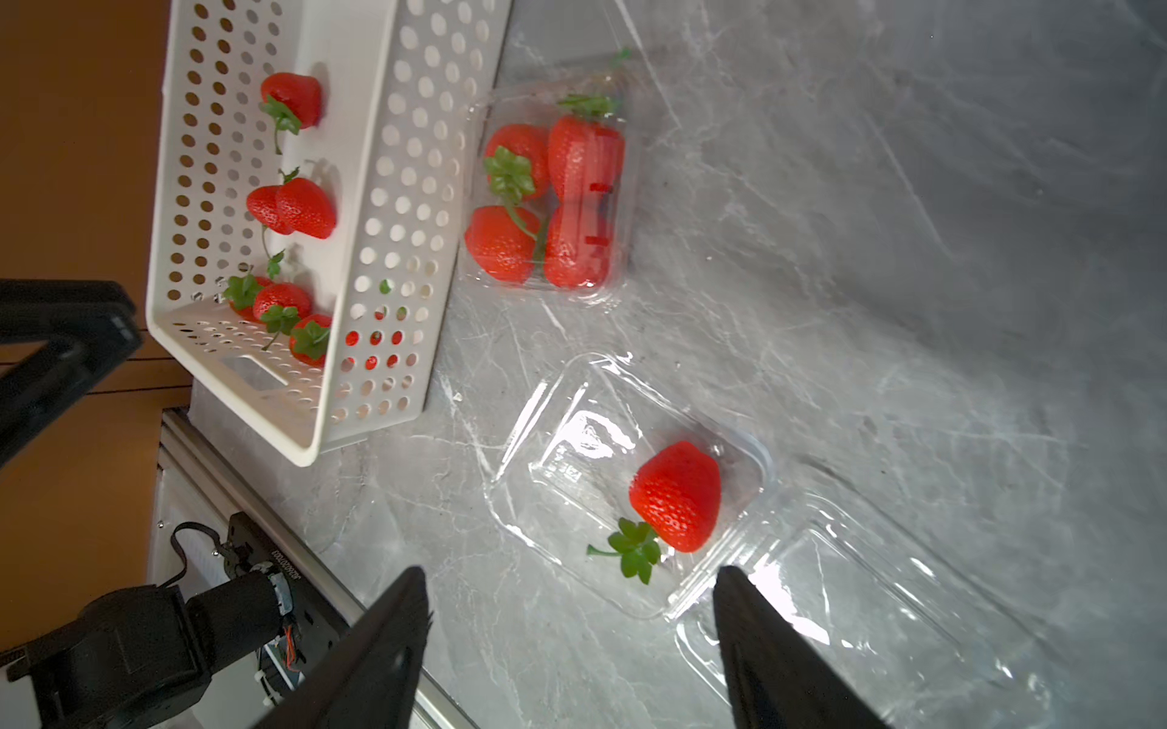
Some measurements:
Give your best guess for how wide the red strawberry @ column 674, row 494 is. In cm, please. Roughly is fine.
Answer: 4 centimetres
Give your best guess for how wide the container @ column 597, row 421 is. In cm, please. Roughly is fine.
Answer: 13 centimetres
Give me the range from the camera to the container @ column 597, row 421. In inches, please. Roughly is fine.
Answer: 9 inches
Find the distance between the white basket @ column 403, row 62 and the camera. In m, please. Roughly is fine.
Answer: 0.20 metres
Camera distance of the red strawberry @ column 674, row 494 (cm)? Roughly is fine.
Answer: 18 centimetres
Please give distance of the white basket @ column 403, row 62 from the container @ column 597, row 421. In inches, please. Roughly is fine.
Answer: 8 inches
